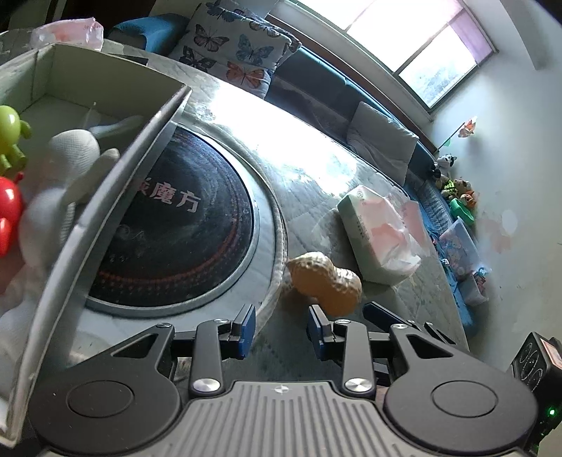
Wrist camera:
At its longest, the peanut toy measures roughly 7.0 cm.
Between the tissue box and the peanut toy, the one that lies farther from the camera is the tissue box.
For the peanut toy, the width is 3.5 cm.
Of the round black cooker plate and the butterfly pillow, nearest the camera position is the round black cooker plate.
